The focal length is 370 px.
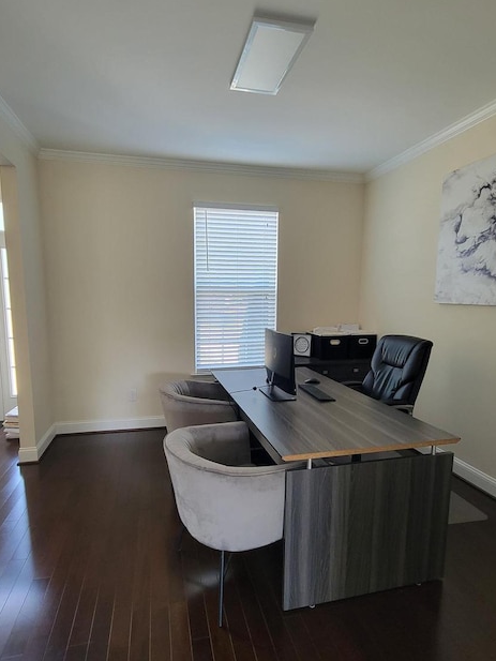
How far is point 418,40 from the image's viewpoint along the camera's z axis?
2.08m

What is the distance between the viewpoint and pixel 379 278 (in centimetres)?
413

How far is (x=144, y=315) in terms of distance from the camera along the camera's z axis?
3.92 meters

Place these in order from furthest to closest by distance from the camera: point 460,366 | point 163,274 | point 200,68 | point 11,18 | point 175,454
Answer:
point 163,274 > point 460,366 > point 200,68 > point 11,18 > point 175,454

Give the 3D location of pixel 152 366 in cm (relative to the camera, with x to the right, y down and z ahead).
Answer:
(-104, 41, 398)

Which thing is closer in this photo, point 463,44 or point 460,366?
point 463,44

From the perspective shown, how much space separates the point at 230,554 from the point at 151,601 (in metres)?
0.55

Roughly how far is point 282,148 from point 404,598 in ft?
11.5

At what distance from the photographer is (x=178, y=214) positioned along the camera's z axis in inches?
154

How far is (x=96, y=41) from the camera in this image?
2049 mm

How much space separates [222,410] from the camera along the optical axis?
2.50 metres

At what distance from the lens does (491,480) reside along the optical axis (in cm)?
274

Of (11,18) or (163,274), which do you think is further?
(163,274)

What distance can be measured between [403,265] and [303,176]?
1486 mm

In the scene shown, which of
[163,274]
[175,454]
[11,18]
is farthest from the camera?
[163,274]

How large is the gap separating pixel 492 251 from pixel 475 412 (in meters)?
1.20

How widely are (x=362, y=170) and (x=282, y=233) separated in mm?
1112

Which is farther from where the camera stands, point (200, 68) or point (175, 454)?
point (200, 68)

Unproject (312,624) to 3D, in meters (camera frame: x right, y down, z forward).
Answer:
(0.28, 1.31, 1.61)

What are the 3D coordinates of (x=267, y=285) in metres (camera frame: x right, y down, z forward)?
(0.21, -0.50, 4.27)

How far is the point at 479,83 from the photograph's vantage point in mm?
2491

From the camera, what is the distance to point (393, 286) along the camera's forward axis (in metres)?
3.88

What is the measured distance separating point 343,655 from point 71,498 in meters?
2.01
